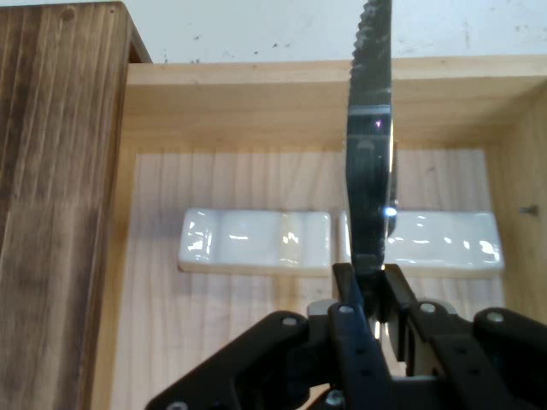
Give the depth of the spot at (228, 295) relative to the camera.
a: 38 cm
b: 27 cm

a

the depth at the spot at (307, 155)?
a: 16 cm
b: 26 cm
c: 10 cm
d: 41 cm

d

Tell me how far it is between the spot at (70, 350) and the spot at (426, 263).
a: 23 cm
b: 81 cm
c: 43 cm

a

